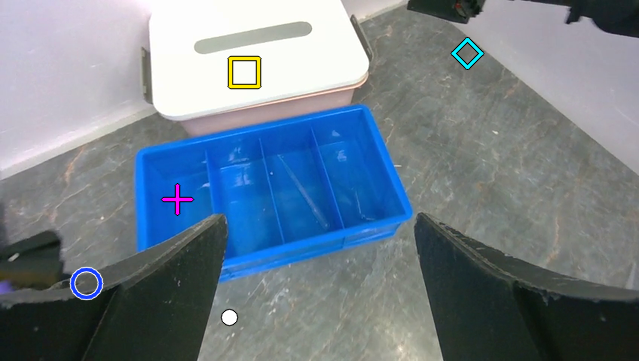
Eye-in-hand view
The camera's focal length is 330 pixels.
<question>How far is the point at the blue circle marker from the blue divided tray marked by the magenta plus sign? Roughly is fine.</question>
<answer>The distance of the point at the blue circle marker from the blue divided tray marked by the magenta plus sign is about 472 mm.</answer>
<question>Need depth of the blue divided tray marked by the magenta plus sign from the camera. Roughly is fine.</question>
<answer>The distance from the camera to the blue divided tray marked by the magenta plus sign is 512 mm.</answer>
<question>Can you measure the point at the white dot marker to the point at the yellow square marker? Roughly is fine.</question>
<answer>Between the point at the white dot marker and the point at the yellow square marker, the distance is 333 mm.</answer>
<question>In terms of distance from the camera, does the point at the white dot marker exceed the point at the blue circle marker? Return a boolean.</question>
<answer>True</answer>
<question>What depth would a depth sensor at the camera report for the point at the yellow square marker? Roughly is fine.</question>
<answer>The distance between the lens and the point at the yellow square marker is 439 mm.</answer>
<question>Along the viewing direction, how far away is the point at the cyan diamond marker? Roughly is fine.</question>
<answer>From the lens, the point at the cyan diamond marker is about 697 mm away.</answer>
